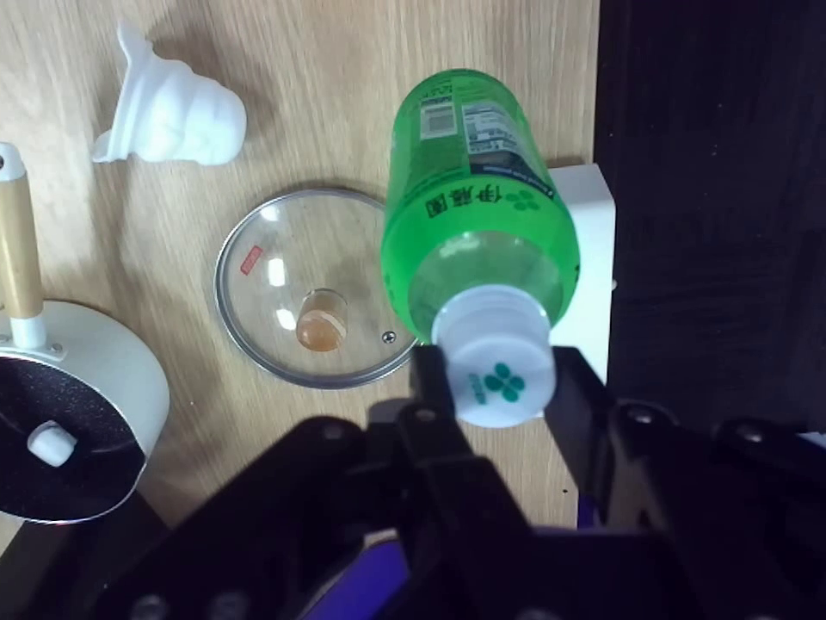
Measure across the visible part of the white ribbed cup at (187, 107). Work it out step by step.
Physical size ≈ 7.4 cm
Opposite edges: (120, 94), (246, 119)
Apparent size = √((246 - 120)² + (119 - 94)²) = 128 px
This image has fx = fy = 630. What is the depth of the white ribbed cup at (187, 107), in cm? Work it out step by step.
Distance from the camera = focal length × physical size / apparent size = 630 × 7.4 / 128 = 36.4 cm
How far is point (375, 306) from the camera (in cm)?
49.1
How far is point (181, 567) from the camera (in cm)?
8.6
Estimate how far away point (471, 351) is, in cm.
15.4
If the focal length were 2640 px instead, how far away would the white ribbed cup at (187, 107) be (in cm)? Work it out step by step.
Distance from the camera = focal length × physical size / apparent size = 2640 × 7.4 / 128 = 152.6 cm
